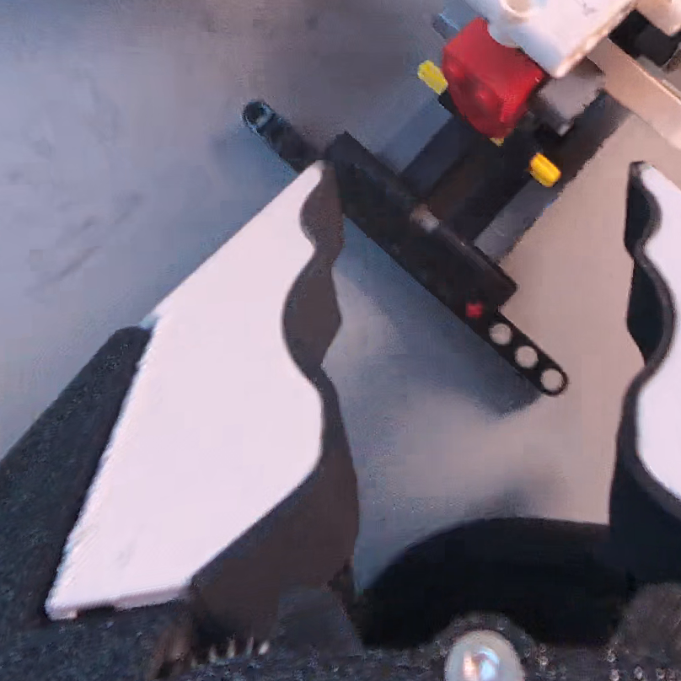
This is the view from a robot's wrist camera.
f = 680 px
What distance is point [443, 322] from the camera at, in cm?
Depth: 17.0 cm.

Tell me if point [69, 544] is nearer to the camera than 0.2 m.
yes

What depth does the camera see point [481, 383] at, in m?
Estimated at 0.168 m.

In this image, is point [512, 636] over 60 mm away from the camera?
yes

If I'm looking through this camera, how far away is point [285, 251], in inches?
That's 4.3 in.

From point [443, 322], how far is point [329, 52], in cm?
Best guess: 8.0 cm.

